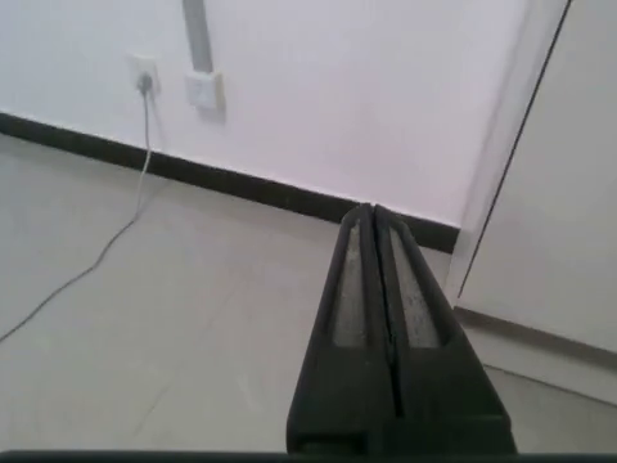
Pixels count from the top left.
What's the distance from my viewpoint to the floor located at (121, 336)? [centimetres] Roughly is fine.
80 centimetres
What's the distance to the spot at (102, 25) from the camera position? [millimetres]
916 millimetres
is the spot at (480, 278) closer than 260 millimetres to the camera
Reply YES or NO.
NO
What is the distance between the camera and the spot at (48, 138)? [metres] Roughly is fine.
1.20 metres
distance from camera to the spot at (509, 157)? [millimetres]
478 millimetres
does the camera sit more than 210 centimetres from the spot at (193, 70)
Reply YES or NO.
NO
